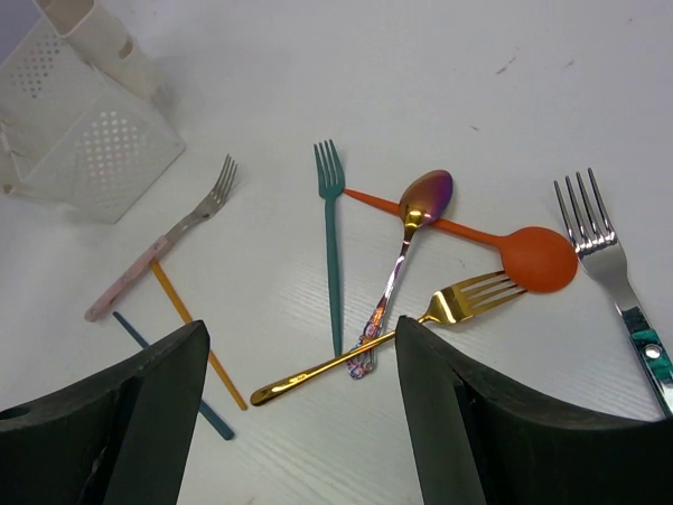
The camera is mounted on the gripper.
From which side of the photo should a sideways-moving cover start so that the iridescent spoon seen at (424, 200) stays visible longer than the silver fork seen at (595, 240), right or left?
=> Right
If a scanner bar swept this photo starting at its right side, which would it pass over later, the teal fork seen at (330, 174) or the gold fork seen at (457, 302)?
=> The teal fork
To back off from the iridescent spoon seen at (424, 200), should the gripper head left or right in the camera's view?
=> Left
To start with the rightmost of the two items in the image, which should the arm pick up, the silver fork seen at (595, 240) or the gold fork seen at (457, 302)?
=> The silver fork
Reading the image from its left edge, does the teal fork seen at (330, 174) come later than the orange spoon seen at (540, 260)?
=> No
